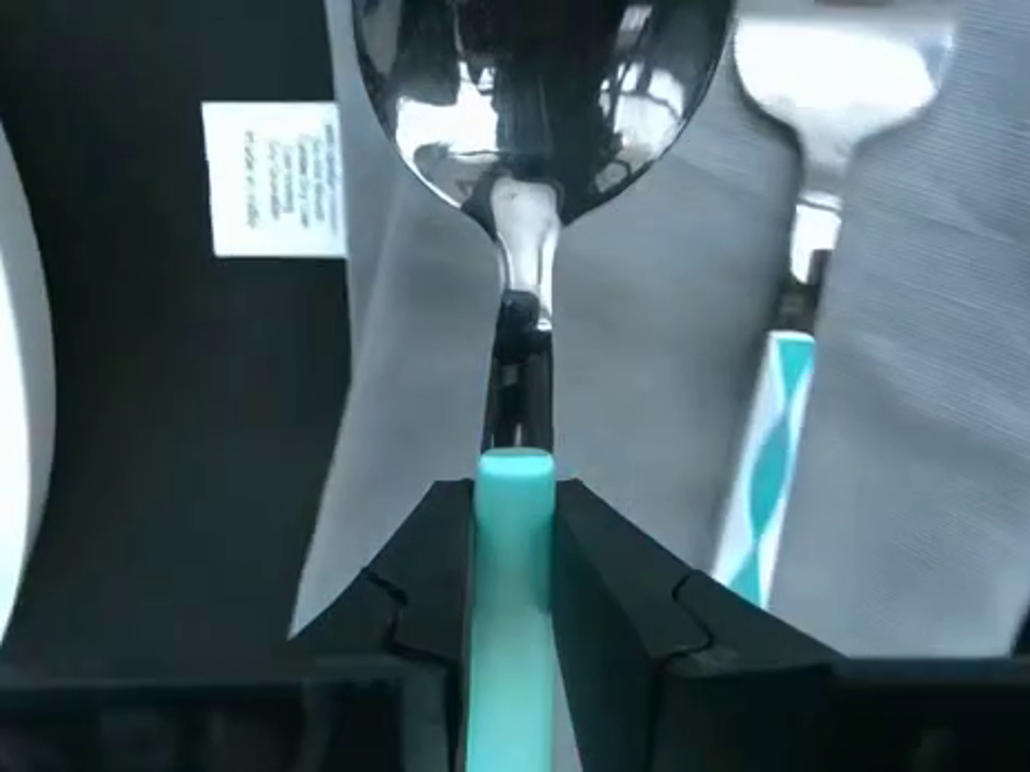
### Hey, how wide's the small white label at (272, 141)? Round it.
2cm

